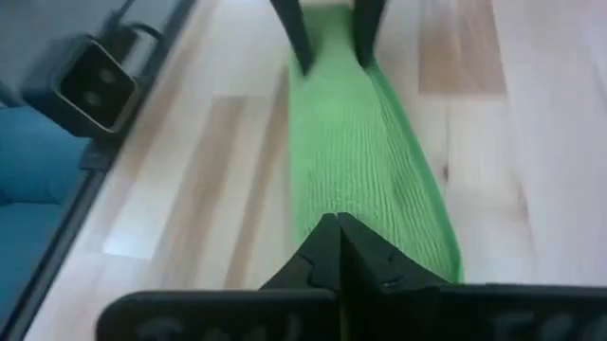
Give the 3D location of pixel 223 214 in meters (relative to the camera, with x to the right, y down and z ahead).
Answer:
(-0.045, 0.023, 0.167)

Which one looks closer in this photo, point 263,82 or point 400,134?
point 400,134

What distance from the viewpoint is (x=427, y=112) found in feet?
0.58

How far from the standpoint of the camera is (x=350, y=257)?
81 millimetres

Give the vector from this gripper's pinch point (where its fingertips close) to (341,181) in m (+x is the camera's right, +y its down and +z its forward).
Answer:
(0.005, -0.014, 0.023)

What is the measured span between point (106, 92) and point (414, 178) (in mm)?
181

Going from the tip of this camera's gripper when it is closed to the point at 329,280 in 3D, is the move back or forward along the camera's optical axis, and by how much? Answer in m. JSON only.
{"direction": "back", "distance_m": 0.049}

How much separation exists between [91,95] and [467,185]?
0.21 meters

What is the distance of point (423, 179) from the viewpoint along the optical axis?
0.14 meters

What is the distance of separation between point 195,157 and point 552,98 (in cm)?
21.0

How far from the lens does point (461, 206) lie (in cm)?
14.6

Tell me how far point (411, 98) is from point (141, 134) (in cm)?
18.1

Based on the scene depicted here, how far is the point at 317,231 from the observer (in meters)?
0.09

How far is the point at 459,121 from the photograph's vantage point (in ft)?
0.56

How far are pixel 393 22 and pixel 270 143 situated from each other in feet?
0.43

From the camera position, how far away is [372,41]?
166mm

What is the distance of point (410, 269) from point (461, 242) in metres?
0.09

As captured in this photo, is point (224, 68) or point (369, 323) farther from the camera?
point (224, 68)

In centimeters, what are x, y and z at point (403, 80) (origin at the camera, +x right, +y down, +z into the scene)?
(6.2, -5.9, 19.4)

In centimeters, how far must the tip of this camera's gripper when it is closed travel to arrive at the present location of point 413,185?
5.0

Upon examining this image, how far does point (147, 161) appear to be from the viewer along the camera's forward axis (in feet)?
0.65

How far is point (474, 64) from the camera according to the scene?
19.0 centimetres

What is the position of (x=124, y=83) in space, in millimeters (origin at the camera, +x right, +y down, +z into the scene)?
(-115, -56, 192)

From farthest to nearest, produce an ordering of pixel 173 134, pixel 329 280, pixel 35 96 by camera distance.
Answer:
pixel 173 134 → pixel 35 96 → pixel 329 280

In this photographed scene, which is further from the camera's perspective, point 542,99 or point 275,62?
point 275,62

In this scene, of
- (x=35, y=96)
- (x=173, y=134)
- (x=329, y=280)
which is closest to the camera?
(x=329, y=280)

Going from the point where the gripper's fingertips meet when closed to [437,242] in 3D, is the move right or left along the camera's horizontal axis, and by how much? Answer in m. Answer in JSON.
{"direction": "right", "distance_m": 0.045}
